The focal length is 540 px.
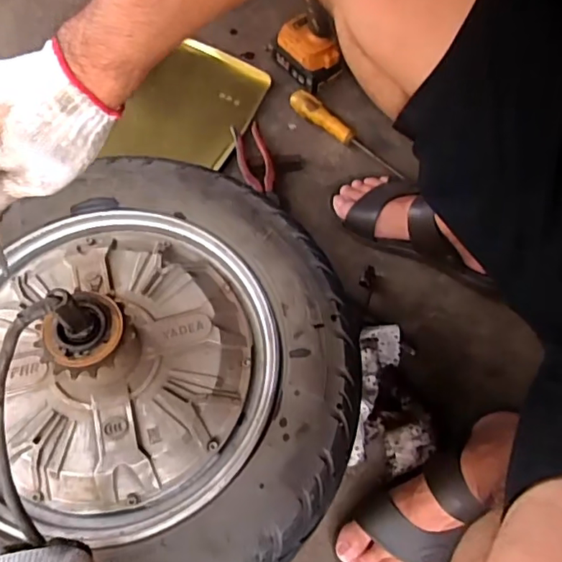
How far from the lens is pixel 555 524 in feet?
0.86

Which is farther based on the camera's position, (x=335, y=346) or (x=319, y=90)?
(x=319, y=90)

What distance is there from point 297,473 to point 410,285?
38.6cm

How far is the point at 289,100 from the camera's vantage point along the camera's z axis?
32.34 inches

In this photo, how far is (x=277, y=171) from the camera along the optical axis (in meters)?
0.78

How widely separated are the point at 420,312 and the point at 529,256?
0.760 feet

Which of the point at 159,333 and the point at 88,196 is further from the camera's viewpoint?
the point at 88,196

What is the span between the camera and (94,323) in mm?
358

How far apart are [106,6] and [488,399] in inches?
22.00

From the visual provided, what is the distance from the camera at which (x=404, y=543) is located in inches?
21.13

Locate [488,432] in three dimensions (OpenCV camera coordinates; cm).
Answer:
(21.0, 15.4, 54.1)

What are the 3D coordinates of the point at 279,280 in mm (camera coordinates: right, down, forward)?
(-1, 0, 447)

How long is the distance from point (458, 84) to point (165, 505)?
1.358 feet

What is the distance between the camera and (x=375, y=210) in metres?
0.70

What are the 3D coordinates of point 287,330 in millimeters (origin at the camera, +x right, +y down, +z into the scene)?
(5, 40, 431)

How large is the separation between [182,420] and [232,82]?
24.00 inches

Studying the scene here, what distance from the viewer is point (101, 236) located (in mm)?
477

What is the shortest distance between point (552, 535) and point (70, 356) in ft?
0.96

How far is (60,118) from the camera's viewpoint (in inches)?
12.81

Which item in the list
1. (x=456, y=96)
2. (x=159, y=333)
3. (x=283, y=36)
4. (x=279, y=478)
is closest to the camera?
(x=279, y=478)

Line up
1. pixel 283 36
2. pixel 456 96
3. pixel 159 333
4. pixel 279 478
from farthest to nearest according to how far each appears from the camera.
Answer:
1. pixel 283 36
2. pixel 456 96
3. pixel 159 333
4. pixel 279 478

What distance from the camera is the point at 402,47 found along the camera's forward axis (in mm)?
399

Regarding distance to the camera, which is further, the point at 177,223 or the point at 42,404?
the point at 177,223
